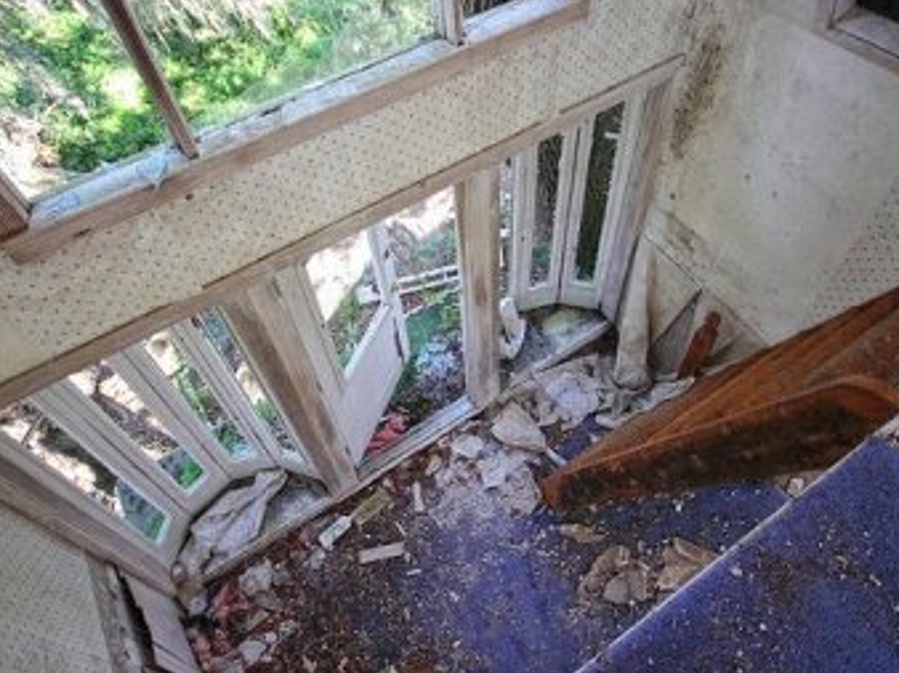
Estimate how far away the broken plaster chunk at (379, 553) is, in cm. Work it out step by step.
Opposite edges: (357, 557), (405, 548)
Real size ≈ 33.2 cm
Size in the image = √((405 - 357)² + (557 - 548)²) = 49 px
Focal length ≈ 680 px
Distance = focal length × real size / size in the image = 680 × 33.2 / 49 = 460.7 cm
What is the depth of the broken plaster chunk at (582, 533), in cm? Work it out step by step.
Opposite edges: (557, 529), (605, 538)
Real size ≈ 32.2 cm
Size in the image = √((605 - 557)² + (538 - 529)²) = 49 px
Distance = focal length × real size / size in the image = 680 × 32.2 / 49 = 446.9 cm
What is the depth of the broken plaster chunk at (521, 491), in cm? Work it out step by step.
Opposite edges: (522, 466), (522, 515)
Real size ≈ 34.4 cm
Size in the image = 515 - 466 = 49 px
Distance = focal length × real size / size in the image = 680 × 34.4 / 49 = 477.4 cm
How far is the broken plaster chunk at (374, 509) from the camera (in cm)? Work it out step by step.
Opposite edges: (353, 523), (388, 492)
Real size ≈ 32.8 cm
Size in the image = √((388 - 353)² + (523 - 492)²) = 47 px
Distance = focal length × real size / size in the image = 680 × 32.8 / 47 = 474.6 cm
